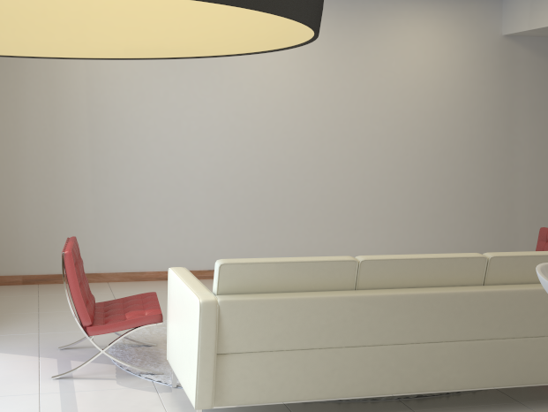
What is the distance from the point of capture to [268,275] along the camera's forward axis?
4.20 m

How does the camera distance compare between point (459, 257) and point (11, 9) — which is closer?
point (11, 9)

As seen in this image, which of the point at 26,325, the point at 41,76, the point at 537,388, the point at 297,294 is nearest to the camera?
the point at 297,294

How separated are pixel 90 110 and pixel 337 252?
3.14 m

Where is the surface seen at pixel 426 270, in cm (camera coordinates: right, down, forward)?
(84, 35, 446)

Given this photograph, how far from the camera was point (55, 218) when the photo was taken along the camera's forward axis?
26.0 feet

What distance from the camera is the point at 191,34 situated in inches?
40.4

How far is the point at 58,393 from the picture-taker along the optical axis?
15.7 feet

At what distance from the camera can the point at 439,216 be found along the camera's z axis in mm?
9221

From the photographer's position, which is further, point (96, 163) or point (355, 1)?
point (355, 1)

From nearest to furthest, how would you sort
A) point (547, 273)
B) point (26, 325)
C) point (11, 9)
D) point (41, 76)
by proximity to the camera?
point (11, 9) < point (547, 273) < point (26, 325) < point (41, 76)

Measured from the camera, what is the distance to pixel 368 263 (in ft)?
14.2

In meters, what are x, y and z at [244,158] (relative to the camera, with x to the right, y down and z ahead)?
(-0.32, -0.51, 8.47)

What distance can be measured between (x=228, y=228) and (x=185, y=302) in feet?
13.5

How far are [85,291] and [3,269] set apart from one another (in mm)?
3044

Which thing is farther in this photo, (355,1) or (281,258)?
(355,1)

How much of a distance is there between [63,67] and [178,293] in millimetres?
4066

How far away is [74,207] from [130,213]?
58cm

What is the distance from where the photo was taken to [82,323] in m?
5.07

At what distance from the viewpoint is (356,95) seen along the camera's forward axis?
8.78m

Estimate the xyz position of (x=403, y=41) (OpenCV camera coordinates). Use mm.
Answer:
(1485, -1880, 8886)

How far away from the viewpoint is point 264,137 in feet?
27.9

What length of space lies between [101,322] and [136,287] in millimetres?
2718
